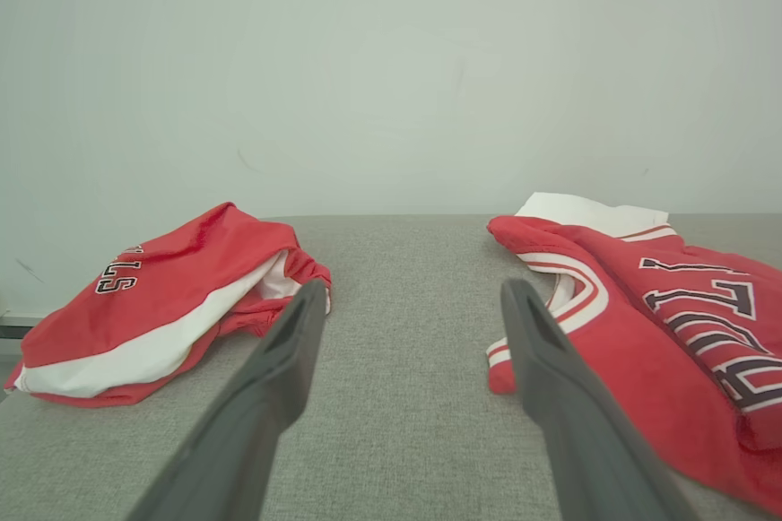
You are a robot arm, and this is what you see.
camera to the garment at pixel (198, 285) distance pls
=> 296 millimetres.
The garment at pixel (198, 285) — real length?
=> 205 millimetres.
